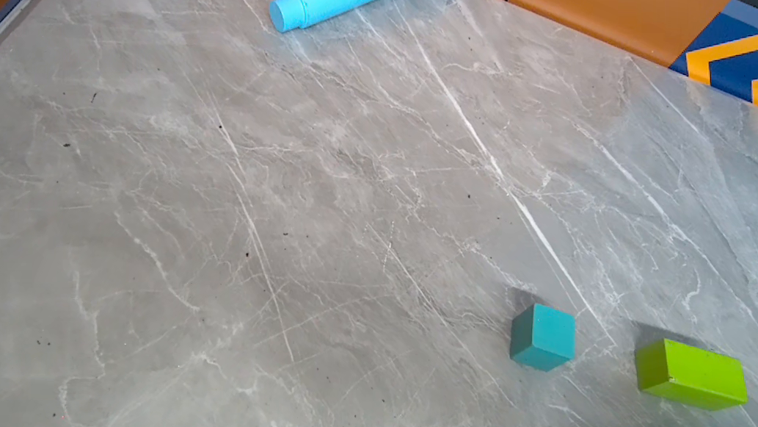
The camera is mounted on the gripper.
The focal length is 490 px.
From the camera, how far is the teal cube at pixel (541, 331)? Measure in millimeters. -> around 323 mm
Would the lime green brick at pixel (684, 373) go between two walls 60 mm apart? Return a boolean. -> true
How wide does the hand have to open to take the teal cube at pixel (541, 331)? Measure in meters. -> around 0.040 m
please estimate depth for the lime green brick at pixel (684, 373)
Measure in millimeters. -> around 333 mm
